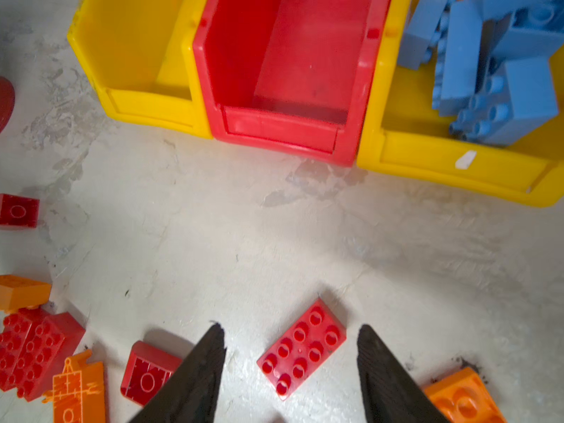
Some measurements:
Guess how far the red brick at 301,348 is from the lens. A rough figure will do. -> 18 centimeters
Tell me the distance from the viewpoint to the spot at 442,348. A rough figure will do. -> 17 centimeters
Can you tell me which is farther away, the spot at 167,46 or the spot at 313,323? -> the spot at 167,46
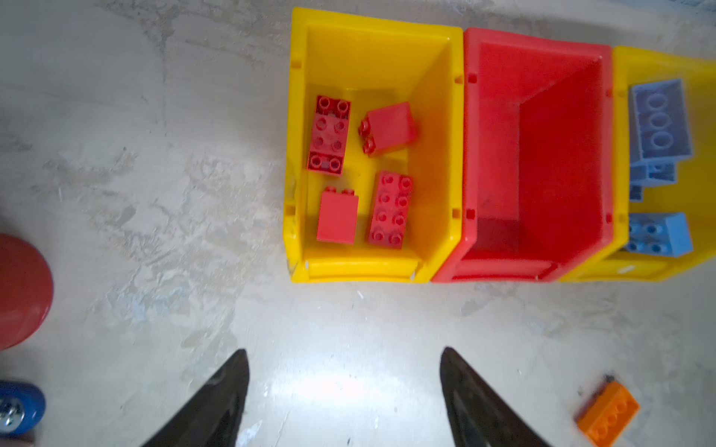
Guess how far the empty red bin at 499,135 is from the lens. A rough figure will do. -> 26 centimeters
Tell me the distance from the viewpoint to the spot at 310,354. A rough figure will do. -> 24 centimeters
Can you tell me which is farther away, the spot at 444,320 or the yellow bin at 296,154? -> the spot at 444,320
